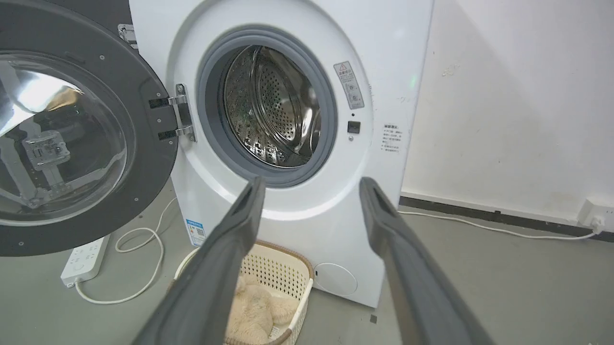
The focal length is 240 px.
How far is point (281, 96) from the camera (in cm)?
84.3
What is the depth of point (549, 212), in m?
0.81
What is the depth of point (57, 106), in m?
0.39
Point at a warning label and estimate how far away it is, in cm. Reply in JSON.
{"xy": [344, 71], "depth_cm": 39.5}
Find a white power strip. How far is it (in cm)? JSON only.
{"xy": [82, 267], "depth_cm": 70.3}
